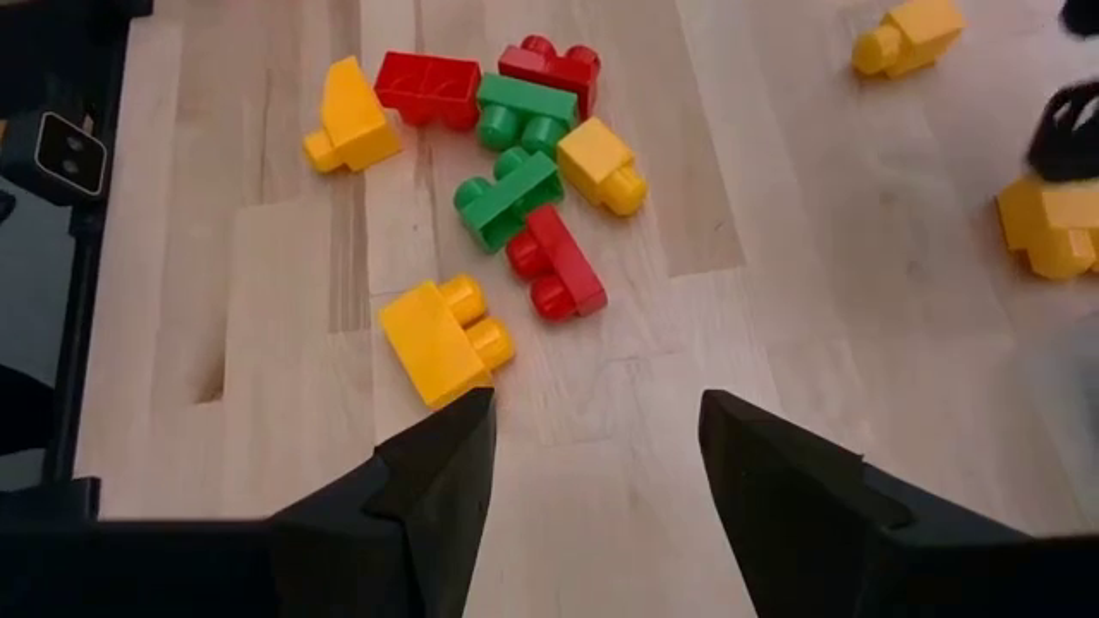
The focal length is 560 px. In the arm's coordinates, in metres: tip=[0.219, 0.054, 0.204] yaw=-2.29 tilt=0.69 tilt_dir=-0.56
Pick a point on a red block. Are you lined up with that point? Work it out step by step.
Red block: at (546, 258)
Going straight down, the gripper lands at: (618, 466)
Error right in the image ≈ -0.038 m
Error up in the image ≈ 0.114 m
Image right, in the arm's axes = (cos(yaw), sin(yaw)) = (cos(-2.29), sin(-2.29)) = (-0.659, -0.752)
Image up, in the arm's axes = (-sin(yaw), cos(yaw)) = (0.752, -0.659)
Move = error right × image right + error up × image up = -0.038 × (-0.659, -0.752) + 0.114 × (0.752, -0.659) = (0.111, -0.047) m
New position = tip + move = (0.219, 0.054) + (0.111, -0.047) = (0.330, 0.007) m
Distance to move = √(0.111² + (-0.047)²) = 0.121 m
Lined up (within 0.02 m)? 0.121 ≥ 0.02, so no
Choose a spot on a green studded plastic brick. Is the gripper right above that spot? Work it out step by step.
Green studded plastic brick: at (528, 110)
Going straight down, the gripper lands at: (618, 466)
Error right in the image ≈ -0.049 m
Error up in the image ≈ 0.214 m
Image right, in the arm's axes = (cos(yaw), sin(yaw)) = (cos(-2.29), sin(-2.29)) = (-0.659, -0.752)
Image up, in the arm's axes = (-sin(yaw), cos(yaw)) = (0.752, -0.659)
Move = error right × image right + error up × image up = -0.049 × (-0.659, -0.752) + 0.214 × (0.752, -0.659) = (0.193, -0.104) m
New position = tip + move = (0.219, 0.054) + (0.193, -0.104) = (0.412, -0.050) m
Distance to move = √(0.193² + (-0.104)²) = 0.219 m
Lined up (within 0.02 m)? 0.219 ≥ 0.02, so no
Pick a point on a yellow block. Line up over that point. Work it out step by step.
Yellow block: at (352, 143)
Going straight down, the gripper lands at: (618, 466)
Error right in the image ≈ -0.162 m
Error up in the image ≈ 0.197 m
Image right, in the arm's axes = (cos(yaw), sin(yaw)) = (cos(-2.29), sin(-2.29)) = (-0.659, -0.752)
Image up, in the arm's axes = (-sin(yaw), cos(yaw)) = (0.752, -0.659)
Move = error right × image right + error up × image up = -0.162 × (-0.659, -0.752) + 0.197 × (0.752, -0.659) = (0.255, -0.008) m
New position = tip + move = (0.219, 0.054) + (0.255, -0.008) = (0.474, 0.046) m
Distance to move = √(0.255² + (-0.008)²) = 0.255 m
Lined up already (within 0.02 m)? 0.255 ≥ 0.02, so no
